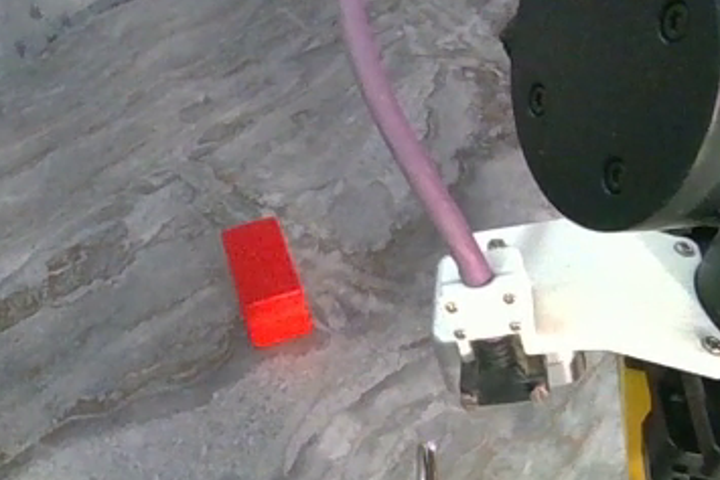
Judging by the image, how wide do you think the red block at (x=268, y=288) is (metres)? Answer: about 0.029 m
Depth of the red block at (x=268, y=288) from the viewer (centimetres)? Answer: about 37.2 cm
